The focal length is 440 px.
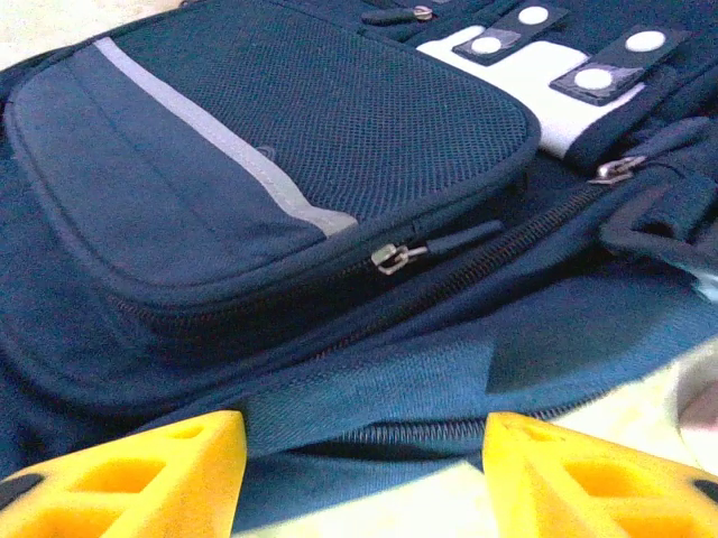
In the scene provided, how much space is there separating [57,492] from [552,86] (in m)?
0.21

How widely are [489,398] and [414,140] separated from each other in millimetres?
89

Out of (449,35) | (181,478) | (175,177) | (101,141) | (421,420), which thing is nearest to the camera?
(181,478)

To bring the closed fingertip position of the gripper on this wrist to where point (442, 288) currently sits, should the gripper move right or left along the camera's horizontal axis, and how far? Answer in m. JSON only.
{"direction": "right", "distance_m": 0.022}

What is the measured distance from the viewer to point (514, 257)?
12.2cm

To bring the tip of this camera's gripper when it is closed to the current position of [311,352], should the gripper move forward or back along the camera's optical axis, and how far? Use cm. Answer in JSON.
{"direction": "forward", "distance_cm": 2.3}

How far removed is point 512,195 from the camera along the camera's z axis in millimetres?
147

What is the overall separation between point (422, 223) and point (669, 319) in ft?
0.22

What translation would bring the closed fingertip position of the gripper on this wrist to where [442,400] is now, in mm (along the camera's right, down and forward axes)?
(19, 1, 8)

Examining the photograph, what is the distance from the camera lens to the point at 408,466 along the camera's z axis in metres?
0.11

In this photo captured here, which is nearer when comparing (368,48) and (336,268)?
(336,268)

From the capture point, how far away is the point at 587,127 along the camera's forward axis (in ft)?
0.57

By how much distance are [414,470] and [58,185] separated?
0.15m

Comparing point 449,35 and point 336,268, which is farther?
point 449,35

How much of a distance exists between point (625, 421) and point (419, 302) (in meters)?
0.25

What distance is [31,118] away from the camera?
0.622ft

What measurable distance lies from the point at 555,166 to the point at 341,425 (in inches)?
5.34

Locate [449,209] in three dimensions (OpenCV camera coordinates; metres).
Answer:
(0.027, -0.018, 0.132)

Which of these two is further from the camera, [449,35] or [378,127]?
[449,35]

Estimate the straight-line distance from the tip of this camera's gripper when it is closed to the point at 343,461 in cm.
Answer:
2.2

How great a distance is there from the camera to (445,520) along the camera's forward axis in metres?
0.24

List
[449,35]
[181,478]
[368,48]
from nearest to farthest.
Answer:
[181,478] < [368,48] < [449,35]

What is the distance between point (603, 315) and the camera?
0.11 meters

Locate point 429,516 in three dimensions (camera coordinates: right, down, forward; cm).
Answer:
(3.9, 13.8, 24.4)

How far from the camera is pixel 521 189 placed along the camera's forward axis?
149 millimetres

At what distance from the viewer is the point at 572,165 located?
17.3 centimetres

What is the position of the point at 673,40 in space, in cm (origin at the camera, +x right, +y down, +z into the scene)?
(13.5, -9.8, 18.7)
